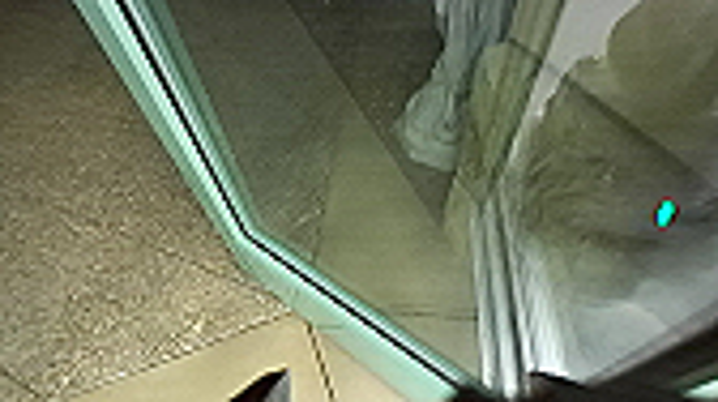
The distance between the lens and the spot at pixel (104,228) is 1.26 metres.
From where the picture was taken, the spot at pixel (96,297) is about 1.13 metres away.
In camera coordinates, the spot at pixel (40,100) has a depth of 1.58 metres.
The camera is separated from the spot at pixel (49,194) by 1.34 metres.
